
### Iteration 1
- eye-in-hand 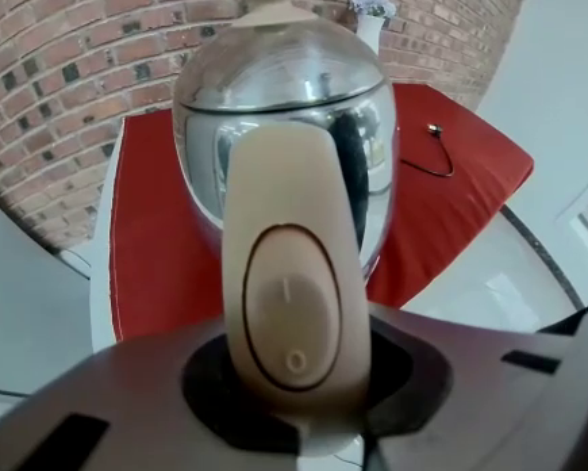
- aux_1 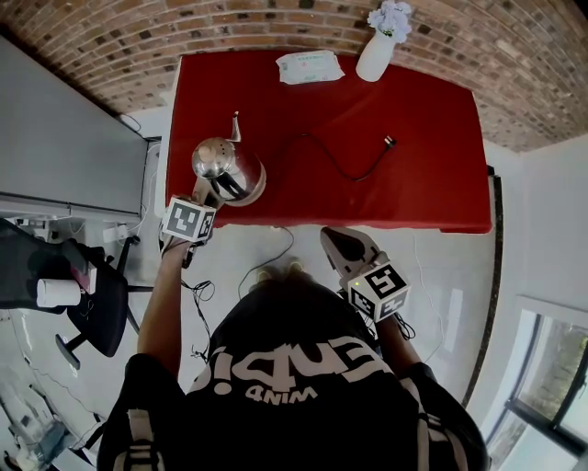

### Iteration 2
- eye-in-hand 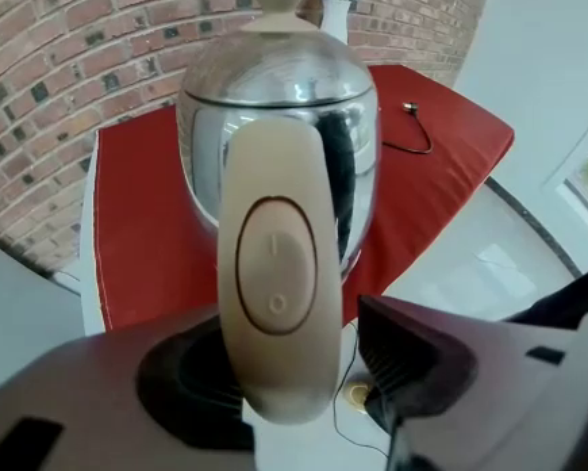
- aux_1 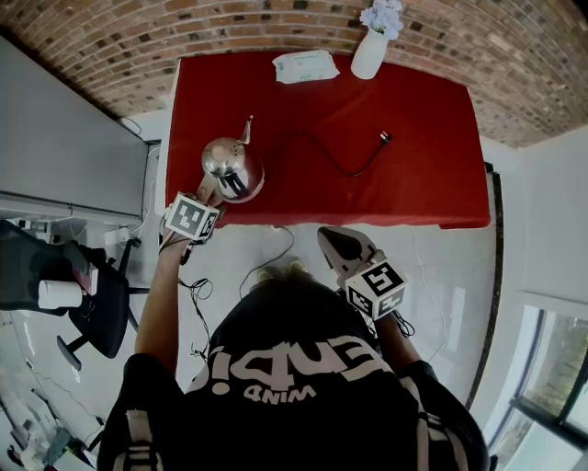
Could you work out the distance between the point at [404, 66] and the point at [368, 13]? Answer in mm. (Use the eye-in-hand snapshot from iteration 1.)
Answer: 400
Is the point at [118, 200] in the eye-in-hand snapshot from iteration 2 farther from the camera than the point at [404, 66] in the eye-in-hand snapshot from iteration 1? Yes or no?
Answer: No.
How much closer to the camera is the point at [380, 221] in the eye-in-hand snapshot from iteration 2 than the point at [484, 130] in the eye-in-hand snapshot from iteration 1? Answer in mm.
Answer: 221
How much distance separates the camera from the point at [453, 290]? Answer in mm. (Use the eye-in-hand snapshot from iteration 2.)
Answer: 936
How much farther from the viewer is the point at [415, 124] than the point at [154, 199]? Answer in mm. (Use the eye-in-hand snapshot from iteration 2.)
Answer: 119
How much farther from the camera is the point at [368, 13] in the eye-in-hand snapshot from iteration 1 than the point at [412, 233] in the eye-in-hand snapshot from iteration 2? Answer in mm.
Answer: 54
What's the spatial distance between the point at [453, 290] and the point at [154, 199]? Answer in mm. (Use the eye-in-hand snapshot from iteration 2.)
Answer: 1308
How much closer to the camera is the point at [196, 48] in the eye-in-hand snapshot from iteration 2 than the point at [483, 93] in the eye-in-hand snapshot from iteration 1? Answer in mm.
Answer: 611
